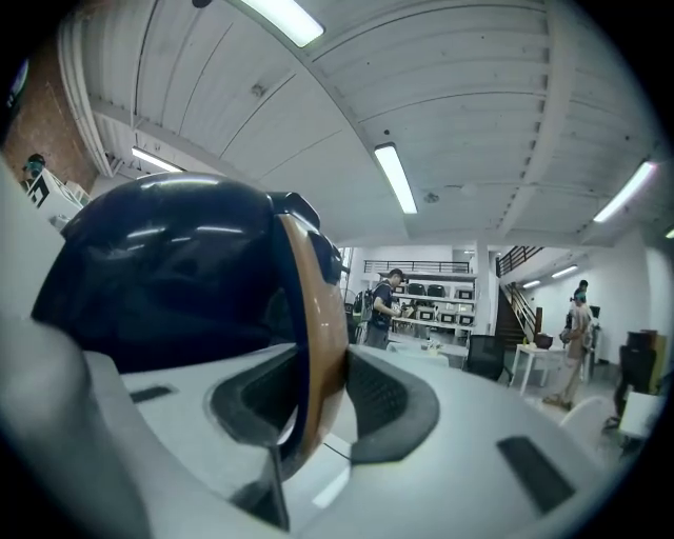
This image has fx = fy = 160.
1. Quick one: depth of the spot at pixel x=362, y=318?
roughly 1.90 meters
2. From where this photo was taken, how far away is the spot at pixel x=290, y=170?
roughly 2.07 meters
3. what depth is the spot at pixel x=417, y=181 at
roughly 1.84 meters
